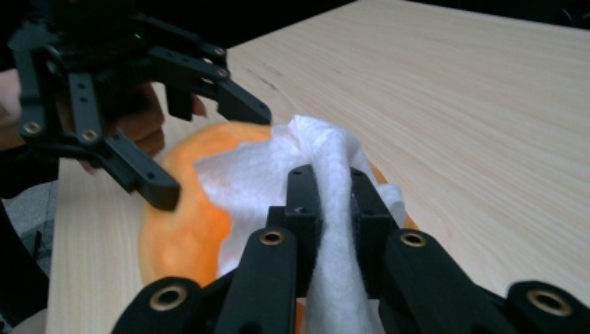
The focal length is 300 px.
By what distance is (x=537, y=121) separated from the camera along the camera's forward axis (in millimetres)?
259

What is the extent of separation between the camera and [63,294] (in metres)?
0.213

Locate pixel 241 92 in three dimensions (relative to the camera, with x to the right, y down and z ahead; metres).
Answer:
(-0.031, -0.043, 0.176)

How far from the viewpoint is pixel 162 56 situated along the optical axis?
0.178 meters

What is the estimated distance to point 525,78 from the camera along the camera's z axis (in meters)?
0.310

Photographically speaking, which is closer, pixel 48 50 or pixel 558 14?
pixel 48 50

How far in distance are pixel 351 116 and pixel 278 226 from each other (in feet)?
0.824

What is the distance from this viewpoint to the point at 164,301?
5.6cm

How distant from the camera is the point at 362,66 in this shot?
39.4cm

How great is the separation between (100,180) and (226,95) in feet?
0.696

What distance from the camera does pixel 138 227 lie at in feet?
0.817

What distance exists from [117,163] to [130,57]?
0.076 m

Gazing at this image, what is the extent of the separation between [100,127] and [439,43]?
41.5 centimetres

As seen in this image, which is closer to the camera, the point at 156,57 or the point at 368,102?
the point at 156,57

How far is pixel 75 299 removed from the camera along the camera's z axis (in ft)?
0.681

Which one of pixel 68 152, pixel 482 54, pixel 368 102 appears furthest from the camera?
pixel 482 54

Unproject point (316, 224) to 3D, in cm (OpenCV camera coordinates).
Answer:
(0.5, 1.4, 7.5)

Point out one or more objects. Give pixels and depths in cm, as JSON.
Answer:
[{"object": "white wipe", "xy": [331, 173], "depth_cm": 9.6}]
